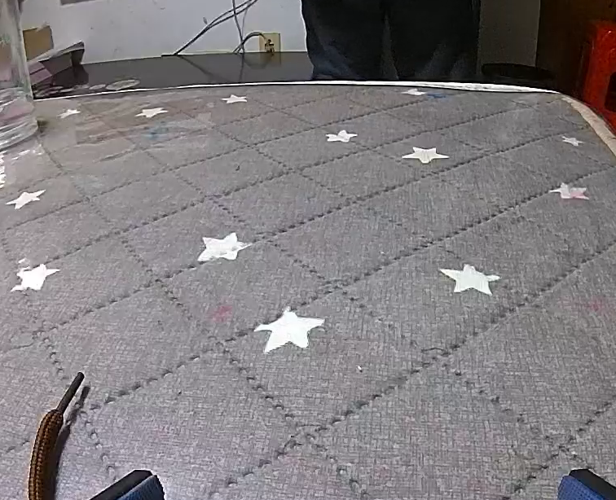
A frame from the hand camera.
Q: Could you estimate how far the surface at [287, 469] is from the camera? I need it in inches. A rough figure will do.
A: roughly 7 in
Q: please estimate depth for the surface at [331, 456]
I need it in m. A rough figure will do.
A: roughly 0.17 m
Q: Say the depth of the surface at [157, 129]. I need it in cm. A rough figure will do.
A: roughly 42 cm
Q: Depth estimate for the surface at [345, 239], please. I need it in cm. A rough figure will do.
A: roughly 28 cm
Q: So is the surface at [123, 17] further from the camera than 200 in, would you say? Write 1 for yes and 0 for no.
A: 0
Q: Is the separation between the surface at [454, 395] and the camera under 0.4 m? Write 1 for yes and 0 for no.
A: 1
